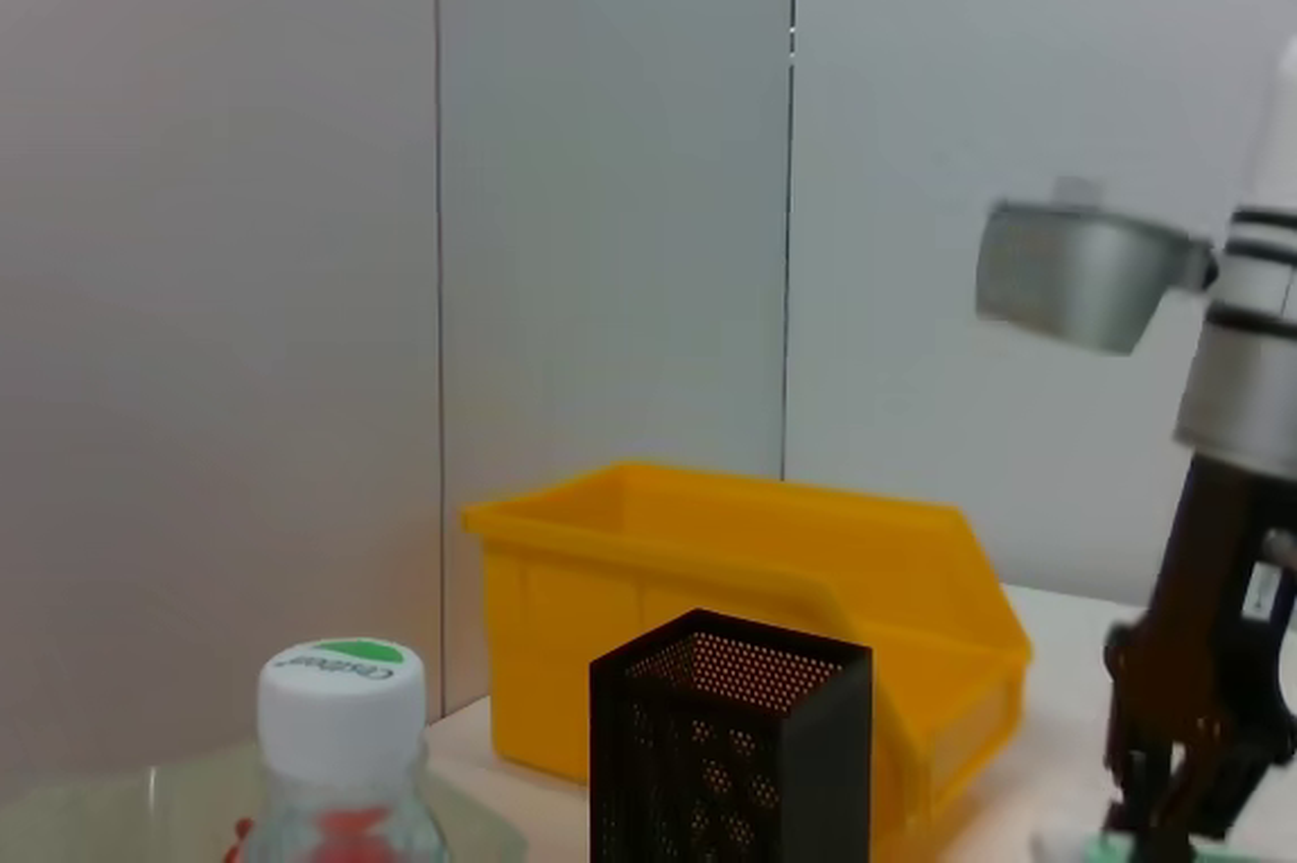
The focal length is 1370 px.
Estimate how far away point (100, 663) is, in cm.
51.0
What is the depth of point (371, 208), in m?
0.614
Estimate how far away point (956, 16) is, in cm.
92.9
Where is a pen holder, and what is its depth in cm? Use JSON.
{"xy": [730, 751], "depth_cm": 42.8}
